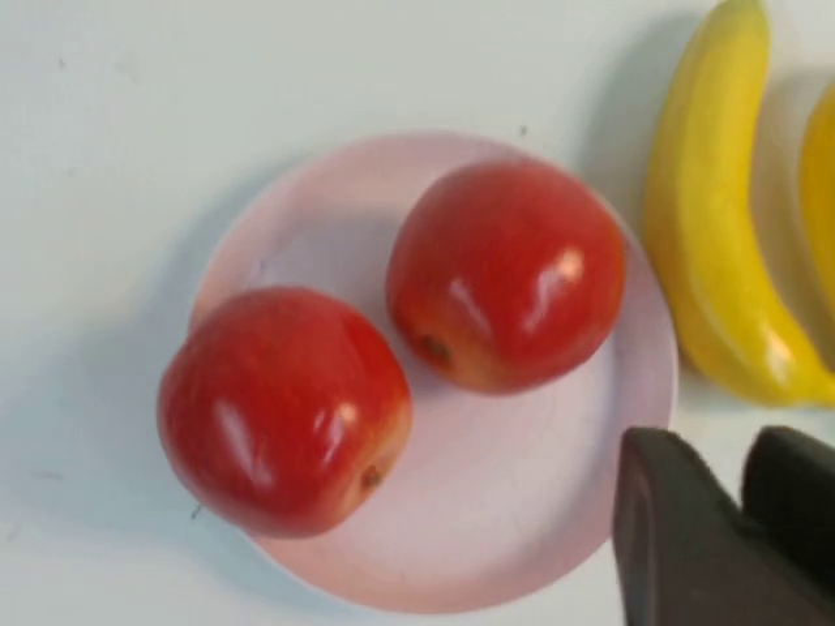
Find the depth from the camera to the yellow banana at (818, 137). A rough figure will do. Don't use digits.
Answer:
thirty-three centimetres
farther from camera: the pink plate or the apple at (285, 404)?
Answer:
the pink plate
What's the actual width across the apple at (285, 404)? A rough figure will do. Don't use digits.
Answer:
eight centimetres
